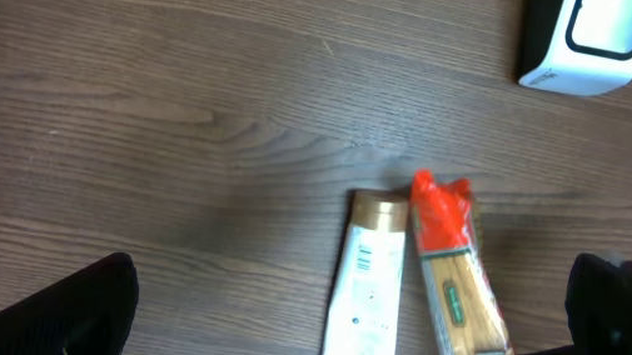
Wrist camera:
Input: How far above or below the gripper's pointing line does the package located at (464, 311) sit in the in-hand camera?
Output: 19.6 centimetres down
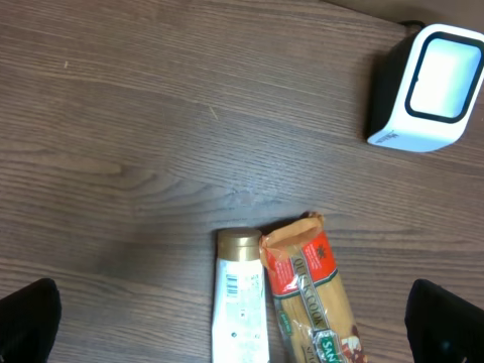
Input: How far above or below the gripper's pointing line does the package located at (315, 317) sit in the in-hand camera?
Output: 20.9 centimetres down
